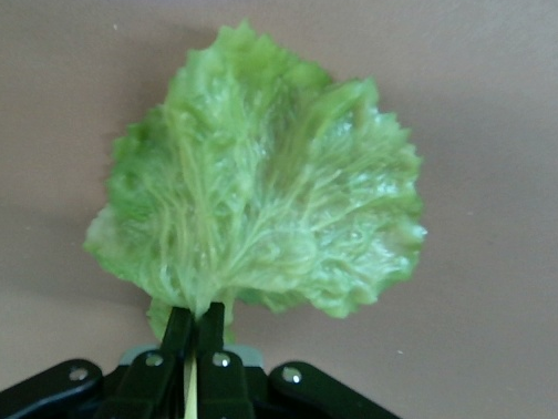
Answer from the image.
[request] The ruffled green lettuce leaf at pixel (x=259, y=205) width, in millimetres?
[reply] About 102 mm across.
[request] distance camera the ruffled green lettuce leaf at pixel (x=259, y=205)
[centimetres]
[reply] It's about 14.0 cm away.
